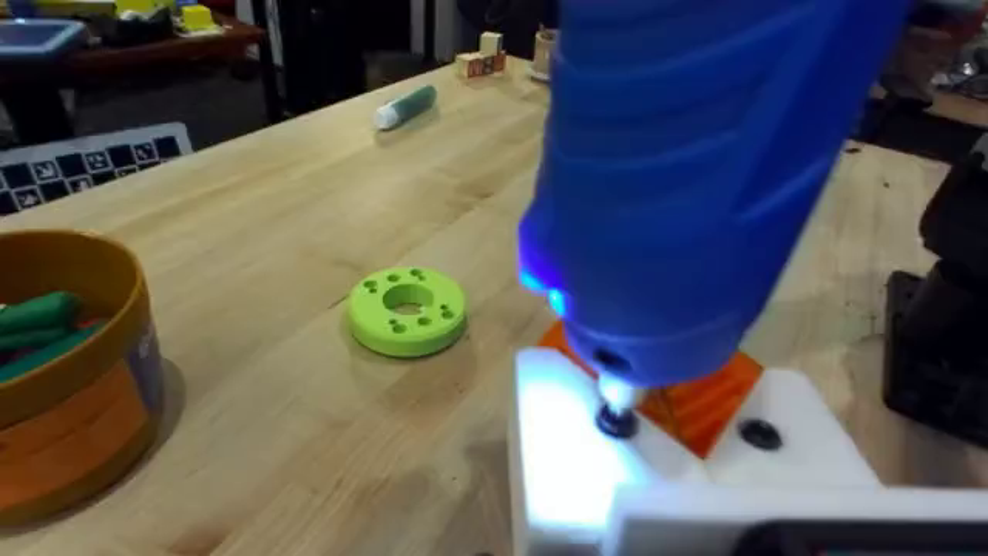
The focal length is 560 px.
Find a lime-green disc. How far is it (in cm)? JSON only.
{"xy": [406, 300], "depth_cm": 43.9}
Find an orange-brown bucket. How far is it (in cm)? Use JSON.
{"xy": [81, 408], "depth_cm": 26.2}
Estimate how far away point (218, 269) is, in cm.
46.8
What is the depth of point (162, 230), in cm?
50.5
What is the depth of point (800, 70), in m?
0.08
